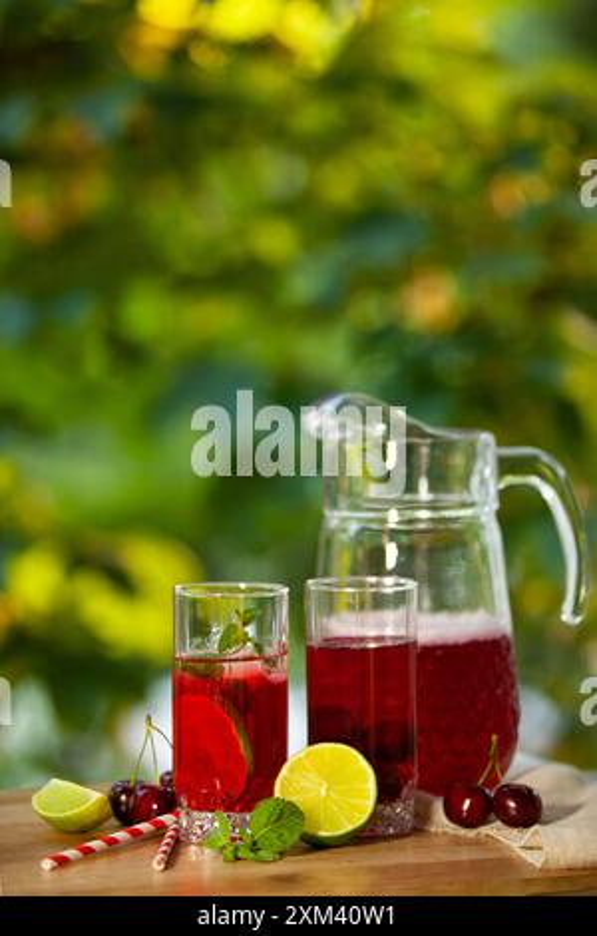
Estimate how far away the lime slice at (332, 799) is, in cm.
128.4
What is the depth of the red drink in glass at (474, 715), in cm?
139.3
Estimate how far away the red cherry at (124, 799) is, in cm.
134.9
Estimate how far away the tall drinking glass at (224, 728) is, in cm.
128.8
